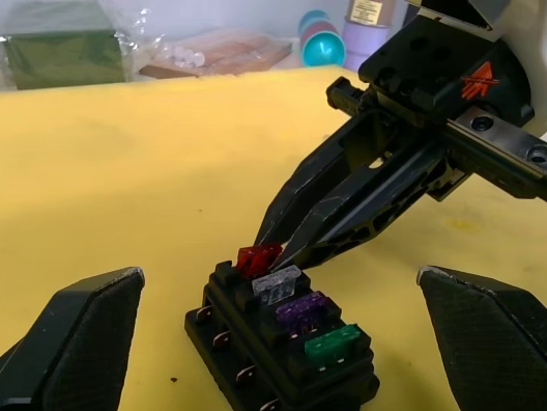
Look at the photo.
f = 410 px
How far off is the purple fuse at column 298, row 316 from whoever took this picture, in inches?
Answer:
5.5 inches.
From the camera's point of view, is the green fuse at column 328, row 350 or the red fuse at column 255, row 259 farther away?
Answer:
The red fuse.
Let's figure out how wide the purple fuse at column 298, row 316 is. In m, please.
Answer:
0.011 meters.
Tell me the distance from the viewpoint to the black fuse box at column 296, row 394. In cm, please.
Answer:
12.5 centimeters.
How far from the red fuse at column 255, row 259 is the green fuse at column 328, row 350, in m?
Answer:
0.045 meters.
